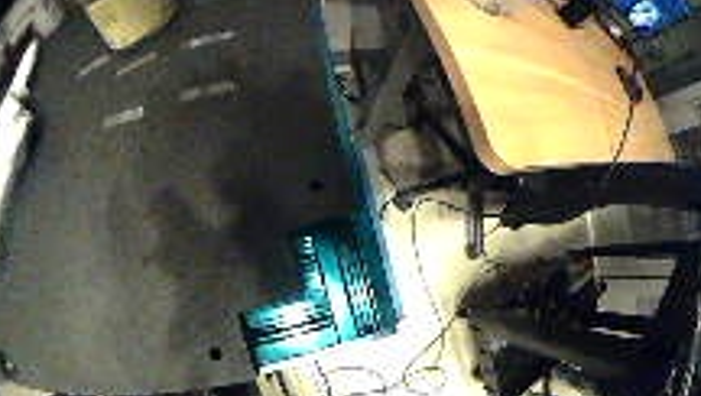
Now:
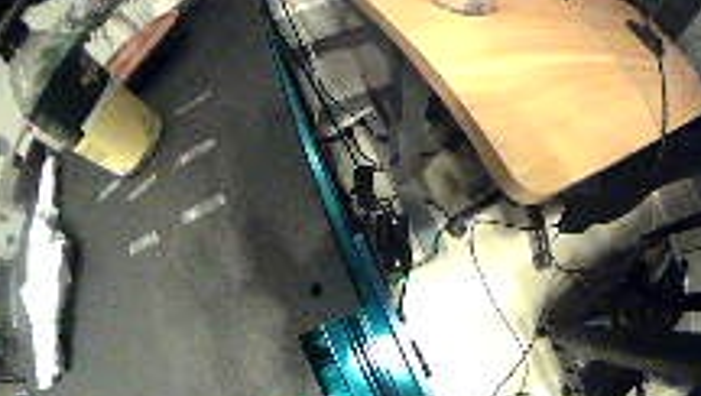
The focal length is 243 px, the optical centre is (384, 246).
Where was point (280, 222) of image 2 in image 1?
[290, 119]
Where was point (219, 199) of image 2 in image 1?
[227, 85]
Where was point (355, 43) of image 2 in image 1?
[354, 2]
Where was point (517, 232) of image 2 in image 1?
[457, 219]
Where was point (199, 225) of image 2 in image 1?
[198, 106]
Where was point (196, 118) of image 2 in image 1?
[216, 11]
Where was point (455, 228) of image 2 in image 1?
[402, 202]
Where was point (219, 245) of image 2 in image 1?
[217, 127]
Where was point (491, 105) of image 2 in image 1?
[484, 85]
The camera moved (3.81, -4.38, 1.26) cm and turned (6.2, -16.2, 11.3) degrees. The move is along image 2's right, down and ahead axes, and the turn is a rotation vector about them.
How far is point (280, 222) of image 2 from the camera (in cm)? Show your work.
Match in image 1: (290, 119)
Lens distortion: too large to triangulate
Depth by eye ≈ 16.0 cm
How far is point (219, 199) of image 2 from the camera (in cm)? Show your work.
Match in image 1: (227, 85)
Lens distortion: too large to triangulate
Depth by eye ≈ 16.6 cm
